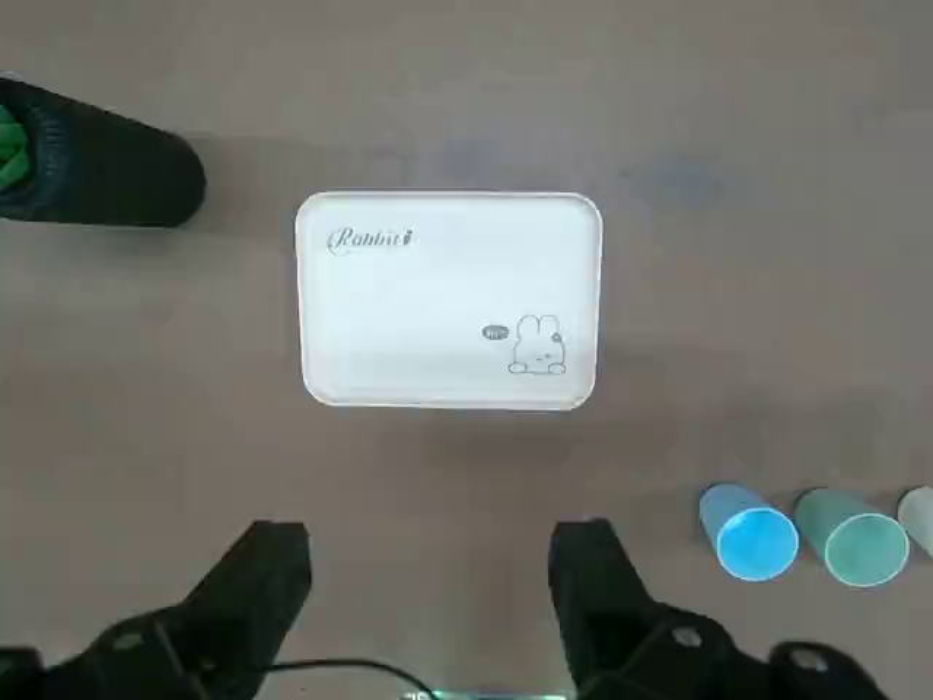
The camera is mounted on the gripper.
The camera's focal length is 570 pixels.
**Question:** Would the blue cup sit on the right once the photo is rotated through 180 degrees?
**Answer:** No

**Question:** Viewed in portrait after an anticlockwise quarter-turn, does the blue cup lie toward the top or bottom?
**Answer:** Top

